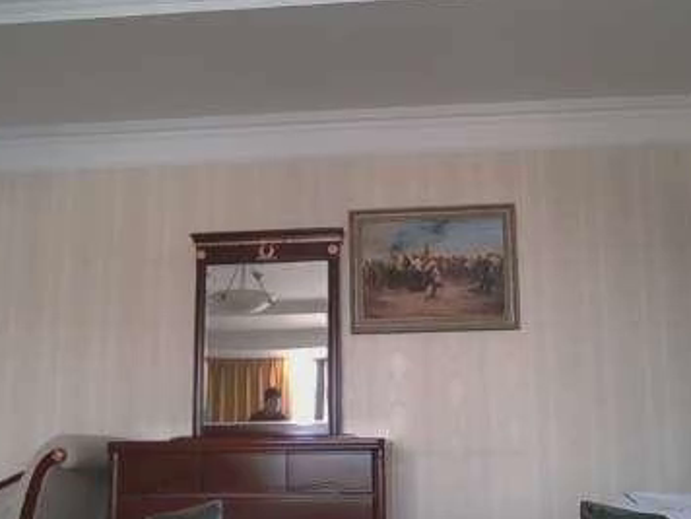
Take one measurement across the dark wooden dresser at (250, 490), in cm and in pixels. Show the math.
Real size ≈ 109.3 cm
Edge pixels: (112, 488), (384, 493)
Size in the image = √((384 - 112)² + (493 - 488)²) = 272 px
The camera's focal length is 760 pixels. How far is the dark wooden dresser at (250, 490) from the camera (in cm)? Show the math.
Depth = focal length × real size / size in the image = 760 × 109.3 / 272 = 305.4 cm
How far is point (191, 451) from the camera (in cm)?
304.0
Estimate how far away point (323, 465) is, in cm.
299.7
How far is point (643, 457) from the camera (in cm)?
332.6
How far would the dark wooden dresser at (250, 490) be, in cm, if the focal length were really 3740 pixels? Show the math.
Depth = focal length × real size / size in the image = 3740 × 109.3 / 272 = 1502.9 cm
